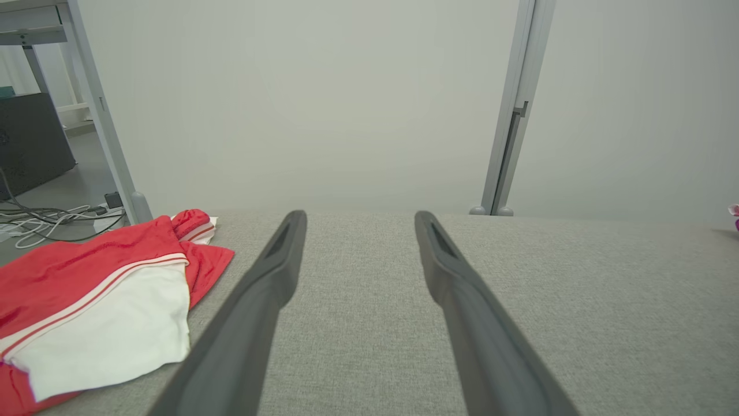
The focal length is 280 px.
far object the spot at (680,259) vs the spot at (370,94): spot at (370,94)
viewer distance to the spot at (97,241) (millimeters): 291
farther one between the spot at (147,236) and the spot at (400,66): spot at (400,66)
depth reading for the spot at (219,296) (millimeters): 273
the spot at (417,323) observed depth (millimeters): 241
